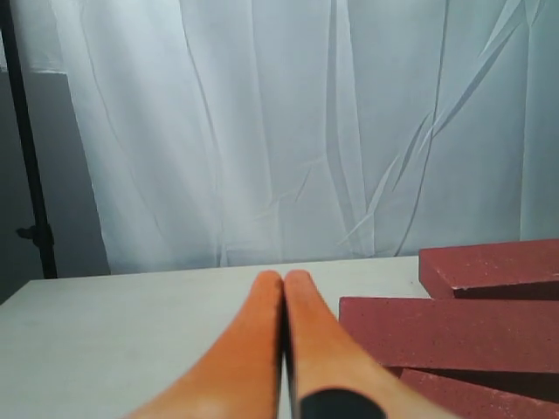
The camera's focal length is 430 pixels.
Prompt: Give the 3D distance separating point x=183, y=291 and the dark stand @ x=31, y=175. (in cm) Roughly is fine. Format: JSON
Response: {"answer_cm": 33}

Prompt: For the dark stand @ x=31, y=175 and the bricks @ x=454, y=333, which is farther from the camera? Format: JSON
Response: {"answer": "dark stand"}

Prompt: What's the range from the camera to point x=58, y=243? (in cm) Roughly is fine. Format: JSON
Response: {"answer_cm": 77}

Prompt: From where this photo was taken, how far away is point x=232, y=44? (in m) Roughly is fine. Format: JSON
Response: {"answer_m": 0.65}

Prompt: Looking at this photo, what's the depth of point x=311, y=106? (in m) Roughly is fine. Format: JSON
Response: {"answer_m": 0.67}

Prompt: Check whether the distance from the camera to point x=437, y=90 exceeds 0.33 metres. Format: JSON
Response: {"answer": true}

